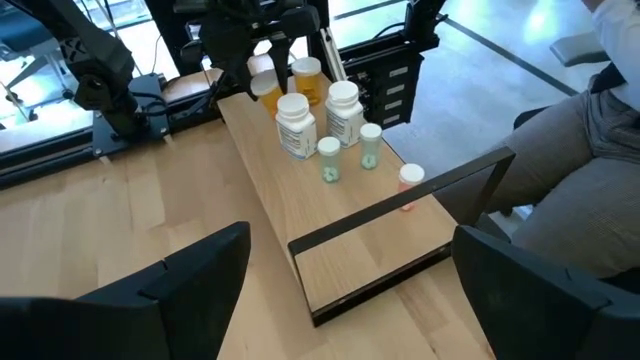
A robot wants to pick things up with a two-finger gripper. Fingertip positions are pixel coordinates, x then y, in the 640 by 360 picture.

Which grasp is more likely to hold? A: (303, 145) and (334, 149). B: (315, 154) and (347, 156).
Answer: B

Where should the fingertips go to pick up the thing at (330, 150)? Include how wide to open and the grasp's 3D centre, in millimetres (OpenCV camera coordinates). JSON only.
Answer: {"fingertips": [[311, 162], [348, 159]], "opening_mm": 47, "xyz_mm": [10, -28, 412]}

